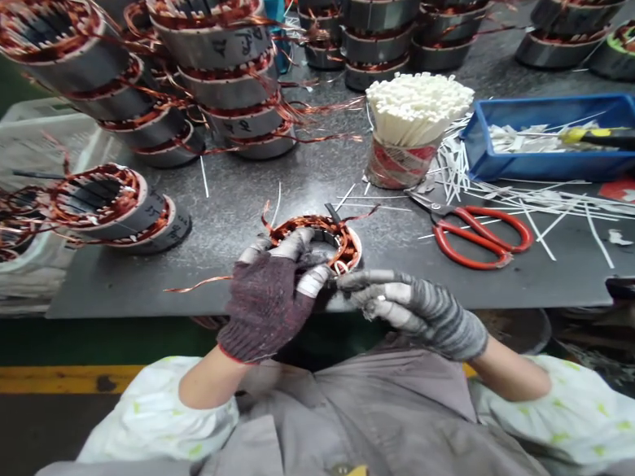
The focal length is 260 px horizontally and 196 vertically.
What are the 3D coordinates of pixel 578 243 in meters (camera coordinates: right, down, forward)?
(0.338, 0.009, 0.343)

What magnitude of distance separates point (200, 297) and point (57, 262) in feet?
0.838

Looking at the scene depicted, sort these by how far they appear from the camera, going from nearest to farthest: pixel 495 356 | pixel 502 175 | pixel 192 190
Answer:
1. pixel 495 356
2. pixel 502 175
3. pixel 192 190

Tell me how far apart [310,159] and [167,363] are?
44.0 centimetres

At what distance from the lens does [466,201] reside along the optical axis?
1.269ft

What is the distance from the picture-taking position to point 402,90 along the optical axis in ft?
0.934

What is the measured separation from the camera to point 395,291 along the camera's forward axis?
22.3 cm

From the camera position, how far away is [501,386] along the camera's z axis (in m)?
0.245

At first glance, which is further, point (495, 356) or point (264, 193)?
point (264, 193)

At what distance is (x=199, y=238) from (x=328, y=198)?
0.211 meters

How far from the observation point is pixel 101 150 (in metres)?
0.483

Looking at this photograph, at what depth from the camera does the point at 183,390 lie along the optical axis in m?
0.230

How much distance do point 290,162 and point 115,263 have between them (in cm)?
34.4

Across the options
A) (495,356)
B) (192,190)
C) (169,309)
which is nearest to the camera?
(495,356)

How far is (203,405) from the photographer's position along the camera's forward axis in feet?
0.739

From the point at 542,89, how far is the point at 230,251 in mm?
657

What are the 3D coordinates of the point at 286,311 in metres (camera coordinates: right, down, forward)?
(-0.027, 0.085, 0.220)

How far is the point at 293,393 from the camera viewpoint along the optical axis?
0.342 meters

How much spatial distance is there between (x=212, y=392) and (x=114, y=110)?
47.3 centimetres

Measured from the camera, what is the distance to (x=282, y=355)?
107.7 cm

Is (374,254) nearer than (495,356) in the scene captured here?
No

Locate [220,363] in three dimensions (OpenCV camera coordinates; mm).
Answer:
(-87, 150, 224)

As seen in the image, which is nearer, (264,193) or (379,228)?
(379,228)
